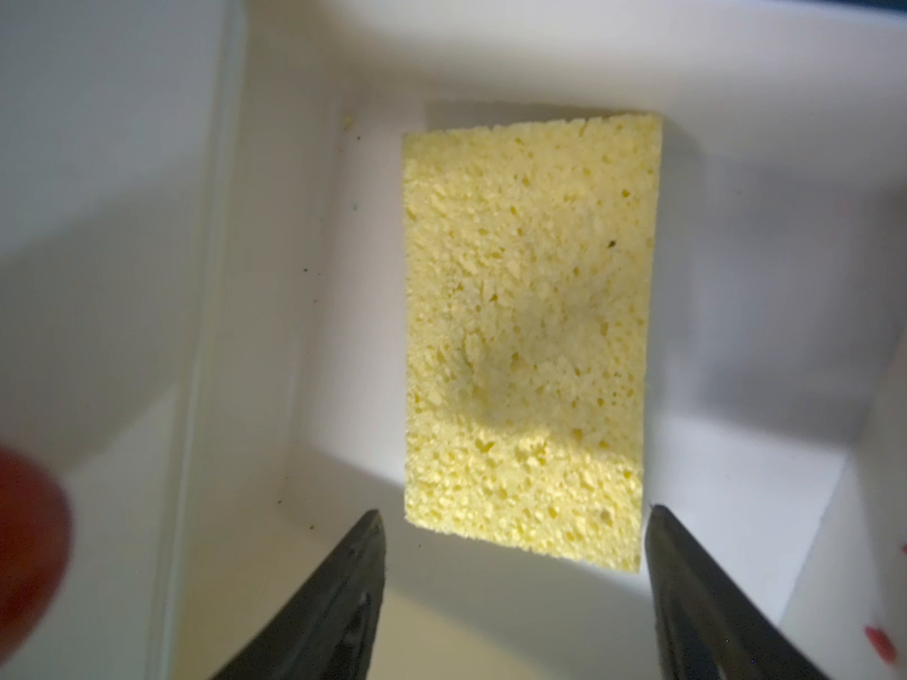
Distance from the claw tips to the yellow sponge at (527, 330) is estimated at 2 in.
